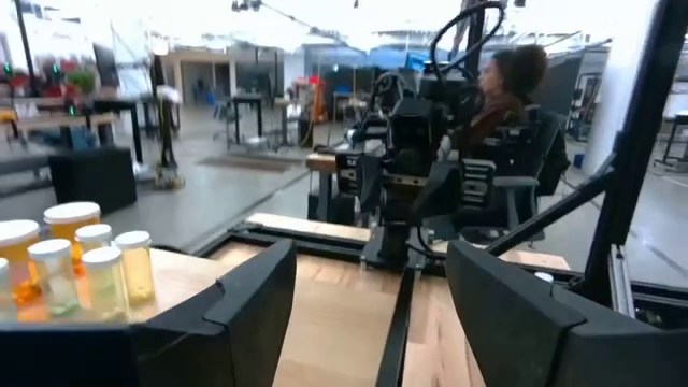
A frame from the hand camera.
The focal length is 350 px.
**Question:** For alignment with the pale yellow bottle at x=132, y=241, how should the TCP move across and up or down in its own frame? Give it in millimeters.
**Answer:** Left 196 mm, down 84 mm

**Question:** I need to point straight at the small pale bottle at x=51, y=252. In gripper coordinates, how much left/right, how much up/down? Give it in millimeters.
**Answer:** Left 247 mm, down 81 mm

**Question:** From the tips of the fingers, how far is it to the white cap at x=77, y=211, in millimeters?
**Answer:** 367 mm

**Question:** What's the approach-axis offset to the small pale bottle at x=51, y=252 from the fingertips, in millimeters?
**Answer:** 146 mm

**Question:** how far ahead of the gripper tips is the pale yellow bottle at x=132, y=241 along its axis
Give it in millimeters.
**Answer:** 172 mm

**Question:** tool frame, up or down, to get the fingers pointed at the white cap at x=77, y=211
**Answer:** Down

